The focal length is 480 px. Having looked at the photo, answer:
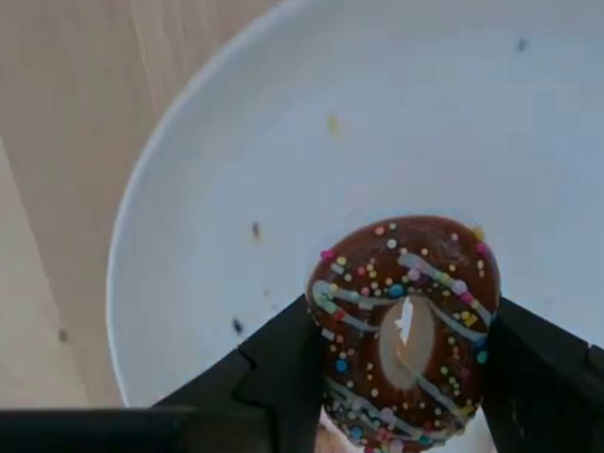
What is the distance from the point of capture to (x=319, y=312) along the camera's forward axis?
0.274 feet

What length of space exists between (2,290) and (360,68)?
0.437ft

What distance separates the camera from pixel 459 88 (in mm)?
111

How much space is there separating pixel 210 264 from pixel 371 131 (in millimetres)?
57

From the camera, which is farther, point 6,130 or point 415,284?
point 6,130

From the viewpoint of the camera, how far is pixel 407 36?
0.106 metres

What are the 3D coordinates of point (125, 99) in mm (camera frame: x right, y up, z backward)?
(-47, 34, -132)

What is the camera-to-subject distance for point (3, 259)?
15.7 centimetres

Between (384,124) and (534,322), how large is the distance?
59 mm

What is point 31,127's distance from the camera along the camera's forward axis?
140mm

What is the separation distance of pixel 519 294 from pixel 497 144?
4.3cm

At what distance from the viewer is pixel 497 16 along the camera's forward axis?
102 millimetres

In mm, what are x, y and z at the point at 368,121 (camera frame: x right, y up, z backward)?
(17, 26, -117)

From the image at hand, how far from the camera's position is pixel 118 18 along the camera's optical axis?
0.125 metres

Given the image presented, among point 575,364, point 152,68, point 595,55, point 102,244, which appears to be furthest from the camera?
point 102,244

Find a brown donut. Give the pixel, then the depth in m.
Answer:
(403,334), 0.085 m

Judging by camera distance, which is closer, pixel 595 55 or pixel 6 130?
pixel 595 55

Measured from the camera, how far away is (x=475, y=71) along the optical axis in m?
0.109
